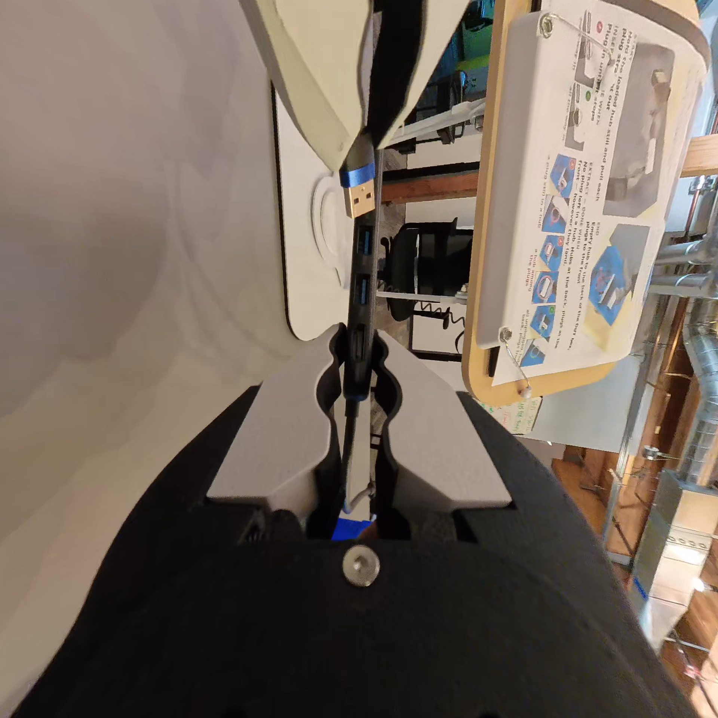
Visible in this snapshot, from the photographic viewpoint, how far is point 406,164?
11.524ft

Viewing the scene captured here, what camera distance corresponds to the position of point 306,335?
0.952 feet

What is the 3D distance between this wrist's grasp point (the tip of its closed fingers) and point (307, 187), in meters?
0.19

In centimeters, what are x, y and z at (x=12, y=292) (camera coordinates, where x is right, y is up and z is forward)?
(-12.4, 2.4, 10.8)

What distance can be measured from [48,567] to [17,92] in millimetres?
179

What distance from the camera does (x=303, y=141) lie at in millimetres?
258

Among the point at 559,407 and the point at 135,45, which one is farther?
the point at 559,407

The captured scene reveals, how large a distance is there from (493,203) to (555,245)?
75 millimetres

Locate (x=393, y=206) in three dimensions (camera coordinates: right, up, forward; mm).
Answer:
(361, 1604, 3179)

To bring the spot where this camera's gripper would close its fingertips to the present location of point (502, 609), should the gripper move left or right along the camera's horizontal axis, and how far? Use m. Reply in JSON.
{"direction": "right", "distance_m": 0.021}

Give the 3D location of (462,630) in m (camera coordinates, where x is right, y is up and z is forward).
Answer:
(0.015, -0.039, 0.043)

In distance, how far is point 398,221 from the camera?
3.49 metres

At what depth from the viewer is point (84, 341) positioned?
12.9 cm

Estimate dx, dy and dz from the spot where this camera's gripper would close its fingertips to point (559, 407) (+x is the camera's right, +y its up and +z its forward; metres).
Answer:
(2.750, -0.680, 3.985)

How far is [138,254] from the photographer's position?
0.480 ft

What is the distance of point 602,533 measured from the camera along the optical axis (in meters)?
4.10

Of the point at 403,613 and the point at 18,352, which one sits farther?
the point at 18,352

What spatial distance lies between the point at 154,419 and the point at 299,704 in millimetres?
161

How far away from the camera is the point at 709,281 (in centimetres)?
213.2

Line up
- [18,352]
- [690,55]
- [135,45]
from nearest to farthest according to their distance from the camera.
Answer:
[18,352], [135,45], [690,55]

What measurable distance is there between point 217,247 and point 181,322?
0.05 meters

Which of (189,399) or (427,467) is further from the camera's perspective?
(189,399)

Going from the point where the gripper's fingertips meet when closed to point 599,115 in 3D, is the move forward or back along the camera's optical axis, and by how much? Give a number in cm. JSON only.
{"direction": "forward", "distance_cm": 8.6}

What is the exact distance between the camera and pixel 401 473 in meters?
0.07

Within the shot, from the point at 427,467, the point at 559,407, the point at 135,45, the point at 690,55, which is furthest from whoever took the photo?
the point at 559,407

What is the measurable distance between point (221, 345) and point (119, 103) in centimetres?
12.4

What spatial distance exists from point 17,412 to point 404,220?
4009 millimetres
